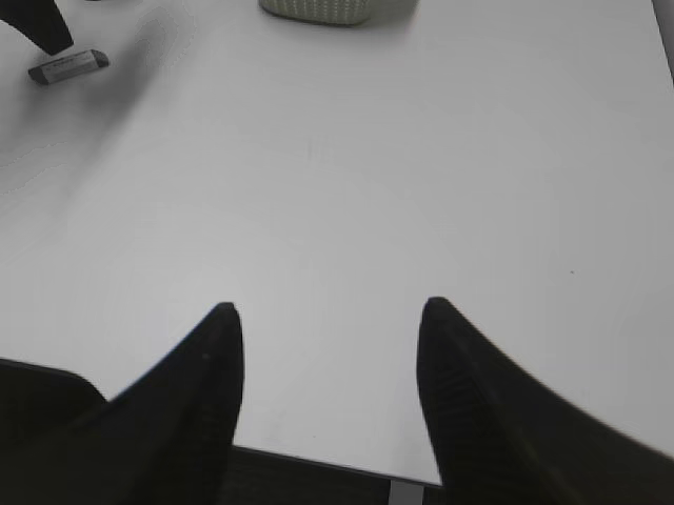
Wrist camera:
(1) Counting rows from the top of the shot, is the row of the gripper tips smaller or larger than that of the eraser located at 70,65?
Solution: Larger
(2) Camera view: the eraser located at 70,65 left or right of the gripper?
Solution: Left
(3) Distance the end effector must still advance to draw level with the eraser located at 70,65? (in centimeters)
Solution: ~37.1 cm
